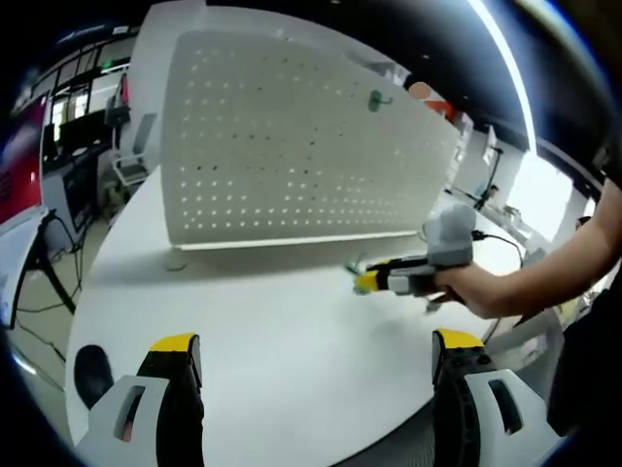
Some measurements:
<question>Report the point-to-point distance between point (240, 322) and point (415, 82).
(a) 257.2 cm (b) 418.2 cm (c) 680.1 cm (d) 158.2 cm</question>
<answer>b</answer>
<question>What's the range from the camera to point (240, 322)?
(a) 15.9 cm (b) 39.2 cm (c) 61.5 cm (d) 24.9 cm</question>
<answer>d</answer>
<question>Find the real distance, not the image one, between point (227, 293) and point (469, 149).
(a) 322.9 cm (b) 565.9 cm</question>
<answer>b</answer>
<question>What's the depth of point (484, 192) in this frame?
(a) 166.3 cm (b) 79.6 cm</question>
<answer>a</answer>
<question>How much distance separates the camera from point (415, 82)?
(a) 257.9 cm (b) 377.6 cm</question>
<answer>a</answer>
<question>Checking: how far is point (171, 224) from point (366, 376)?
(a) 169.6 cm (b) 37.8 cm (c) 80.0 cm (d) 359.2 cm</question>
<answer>b</answer>
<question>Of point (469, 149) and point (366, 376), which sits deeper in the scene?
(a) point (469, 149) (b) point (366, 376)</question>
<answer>a</answer>
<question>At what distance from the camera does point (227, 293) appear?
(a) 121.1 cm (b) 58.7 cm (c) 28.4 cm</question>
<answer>c</answer>
